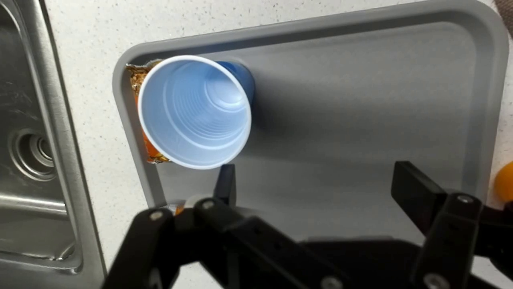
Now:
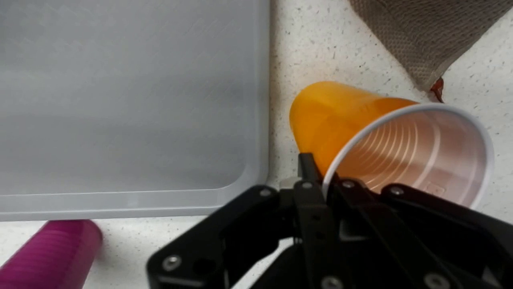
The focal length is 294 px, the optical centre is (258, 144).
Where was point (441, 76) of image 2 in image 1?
out of view
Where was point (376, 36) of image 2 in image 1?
out of view
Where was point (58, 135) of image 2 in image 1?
[315, 217]
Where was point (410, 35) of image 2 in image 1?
out of view
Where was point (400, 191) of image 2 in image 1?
on the gripper
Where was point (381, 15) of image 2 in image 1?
out of view
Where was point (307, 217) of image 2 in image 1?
on the gripper
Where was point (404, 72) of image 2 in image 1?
out of view
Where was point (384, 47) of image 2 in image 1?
out of view
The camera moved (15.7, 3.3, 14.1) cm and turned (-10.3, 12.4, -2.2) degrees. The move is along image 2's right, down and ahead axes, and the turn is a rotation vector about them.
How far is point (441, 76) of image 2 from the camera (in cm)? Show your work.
In image 1: out of view, so can't triangulate
Estimated depth ≈ 22.7 cm
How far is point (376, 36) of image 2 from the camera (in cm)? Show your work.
In image 1: out of view, so can't triangulate
Estimated depth ≈ 21.1 cm
